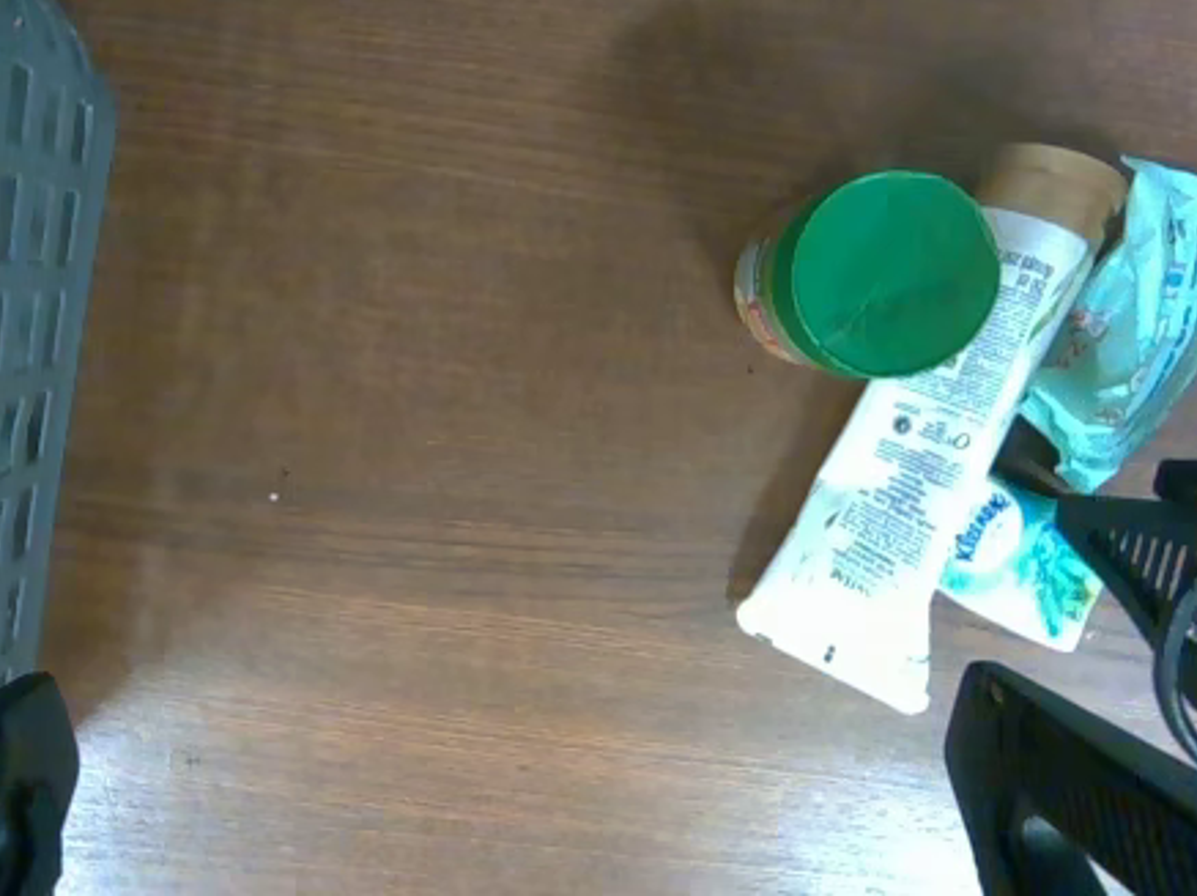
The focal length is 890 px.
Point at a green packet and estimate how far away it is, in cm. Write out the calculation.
Location: (1017, 579)
Edge pixels: (1000, 625), (1053, 517)
Span in pixels = √((1053 - 1000)² + (625 - 517)²) = 120 px
True span ≈ 4.6 cm
Depth = focal length · true span / span in pixels = 890 · 4.6 / 120 = 34.1 cm
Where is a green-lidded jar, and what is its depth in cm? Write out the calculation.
Location: (864, 289)
Edge pixels: (821, 200), (928, 368)
Span in pixels = √((928 - 821)² + (368 - 200)²) = 199 px
True span ≈ 6.3 cm
Depth = focal length · true span / span in pixels = 890 · 6.3 / 199 = 28.2 cm
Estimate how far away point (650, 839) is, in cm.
38.6
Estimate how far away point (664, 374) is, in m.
0.365
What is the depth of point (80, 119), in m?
0.320
